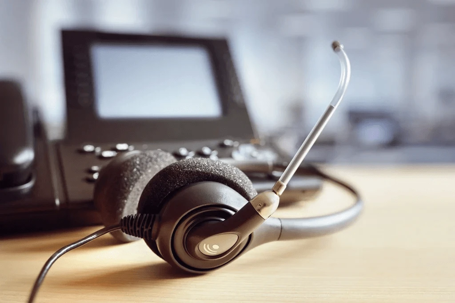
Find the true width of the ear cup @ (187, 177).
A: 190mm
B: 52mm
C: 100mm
B
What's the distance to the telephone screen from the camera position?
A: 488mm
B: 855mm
A
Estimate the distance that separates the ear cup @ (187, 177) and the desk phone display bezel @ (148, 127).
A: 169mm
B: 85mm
A
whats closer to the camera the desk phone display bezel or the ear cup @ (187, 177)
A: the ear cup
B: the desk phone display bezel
A
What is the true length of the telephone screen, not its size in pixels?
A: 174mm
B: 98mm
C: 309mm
B
